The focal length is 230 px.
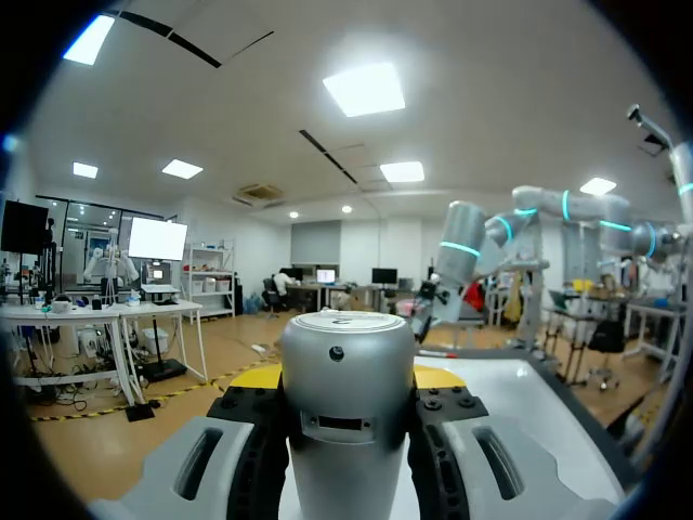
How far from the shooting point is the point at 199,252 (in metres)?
4.022

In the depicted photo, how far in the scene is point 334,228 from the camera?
552.5 cm

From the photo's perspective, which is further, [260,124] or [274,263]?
[274,263]

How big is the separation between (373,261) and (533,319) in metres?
3.748

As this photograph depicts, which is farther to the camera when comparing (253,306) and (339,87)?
(253,306)

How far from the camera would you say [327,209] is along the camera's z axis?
496.1 centimetres

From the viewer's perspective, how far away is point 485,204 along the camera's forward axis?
3894 mm

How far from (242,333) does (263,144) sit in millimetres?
2854

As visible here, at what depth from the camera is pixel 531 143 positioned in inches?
72.06

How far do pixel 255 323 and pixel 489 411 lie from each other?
4.356 meters

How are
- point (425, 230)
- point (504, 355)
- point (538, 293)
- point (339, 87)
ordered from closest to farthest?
1. point (504, 355)
2. point (339, 87)
3. point (538, 293)
4. point (425, 230)

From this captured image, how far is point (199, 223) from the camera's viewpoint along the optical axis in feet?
13.166

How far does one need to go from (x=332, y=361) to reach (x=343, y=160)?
3304 mm

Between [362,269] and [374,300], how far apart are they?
90.2 cm

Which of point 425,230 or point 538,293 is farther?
point 425,230

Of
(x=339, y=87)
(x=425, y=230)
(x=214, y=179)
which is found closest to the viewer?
(x=339, y=87)

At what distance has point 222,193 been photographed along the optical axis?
3.907 m

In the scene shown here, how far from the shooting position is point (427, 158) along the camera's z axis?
277.9cm

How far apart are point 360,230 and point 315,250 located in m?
1.235

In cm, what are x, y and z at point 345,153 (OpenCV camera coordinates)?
(-7.9, -151.7, 278.2)

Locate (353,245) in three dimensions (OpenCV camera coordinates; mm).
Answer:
(37, -520, 5358)

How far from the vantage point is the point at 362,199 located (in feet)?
14.304

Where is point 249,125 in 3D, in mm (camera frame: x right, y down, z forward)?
(-1136, -1582, 2006)
